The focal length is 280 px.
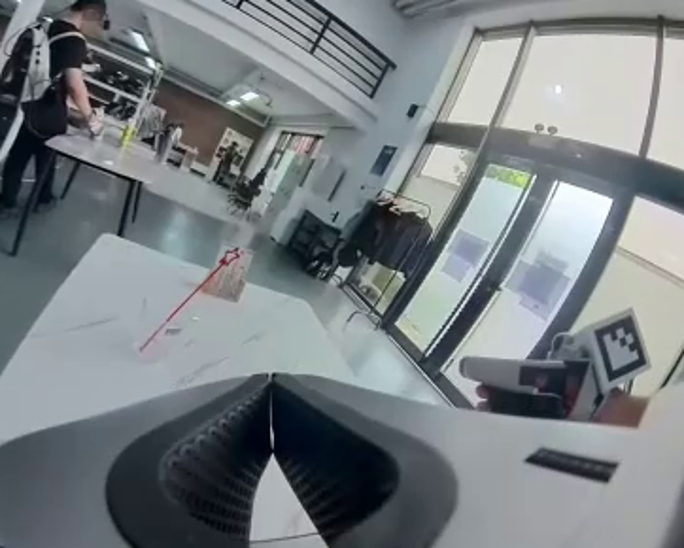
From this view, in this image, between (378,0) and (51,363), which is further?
(378,0)

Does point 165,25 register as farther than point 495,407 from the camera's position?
Yes

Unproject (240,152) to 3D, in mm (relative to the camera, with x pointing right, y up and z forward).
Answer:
(-1933, 2423, 5063)

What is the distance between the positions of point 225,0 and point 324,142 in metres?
2.997

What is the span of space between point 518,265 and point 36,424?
10.550ft

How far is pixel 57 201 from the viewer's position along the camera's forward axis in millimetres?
1651

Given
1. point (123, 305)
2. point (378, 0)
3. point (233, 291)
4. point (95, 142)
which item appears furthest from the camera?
point (378, 0)

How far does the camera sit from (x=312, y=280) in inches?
154.07

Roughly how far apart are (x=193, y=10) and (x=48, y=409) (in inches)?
170.71

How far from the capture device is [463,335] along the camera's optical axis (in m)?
2.872

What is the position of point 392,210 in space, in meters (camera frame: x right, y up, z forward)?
(0.592, 0.718, 3.316)

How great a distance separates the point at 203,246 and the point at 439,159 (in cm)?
317.4

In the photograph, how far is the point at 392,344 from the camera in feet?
11.176

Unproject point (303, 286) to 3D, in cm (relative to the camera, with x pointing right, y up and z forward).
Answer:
(-46.4, -15.5, 349.5)

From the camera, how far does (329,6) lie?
3261 millimetres

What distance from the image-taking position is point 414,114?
3.646 m

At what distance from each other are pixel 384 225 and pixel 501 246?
4.154 feet

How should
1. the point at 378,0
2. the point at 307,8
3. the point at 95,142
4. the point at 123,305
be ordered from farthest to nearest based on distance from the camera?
1. the point at 378,0
2. the point at 307,8
3. the point at 95,142
4. the point at 123,305

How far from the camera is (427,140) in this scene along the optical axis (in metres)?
3.755

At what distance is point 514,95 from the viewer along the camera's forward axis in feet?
9.703

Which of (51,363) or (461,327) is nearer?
(51,363)

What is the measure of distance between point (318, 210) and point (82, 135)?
135.97 inches

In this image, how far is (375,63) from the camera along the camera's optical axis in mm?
3991
